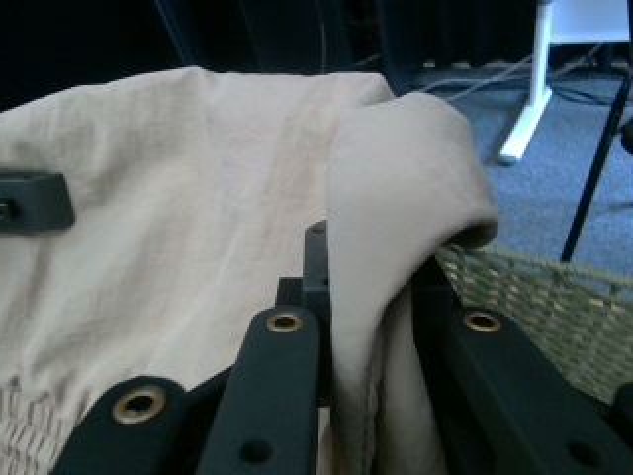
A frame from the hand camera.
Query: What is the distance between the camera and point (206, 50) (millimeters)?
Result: It's about 1417 mm away.
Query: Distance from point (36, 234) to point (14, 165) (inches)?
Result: About 1.2 in apart.
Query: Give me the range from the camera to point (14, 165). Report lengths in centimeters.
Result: Close to 17.9 cm.
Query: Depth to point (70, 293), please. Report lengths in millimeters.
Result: I'd estimate 178 mm.
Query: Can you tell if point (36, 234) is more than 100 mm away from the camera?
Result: yep
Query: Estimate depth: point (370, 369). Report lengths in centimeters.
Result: Around 7.1 cm.
